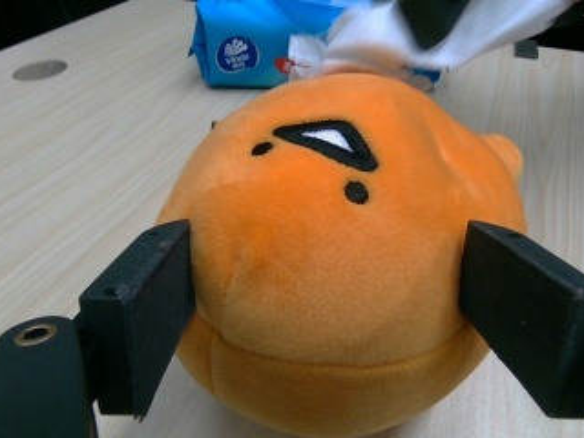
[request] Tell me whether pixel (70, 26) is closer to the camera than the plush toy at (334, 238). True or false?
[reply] false
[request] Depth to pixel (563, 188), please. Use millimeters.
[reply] 247
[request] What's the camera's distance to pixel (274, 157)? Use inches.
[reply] 3.4
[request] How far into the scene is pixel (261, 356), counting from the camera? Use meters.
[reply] 0.080
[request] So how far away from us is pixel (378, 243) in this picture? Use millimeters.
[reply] 80
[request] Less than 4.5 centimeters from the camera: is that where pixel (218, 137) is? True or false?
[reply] false
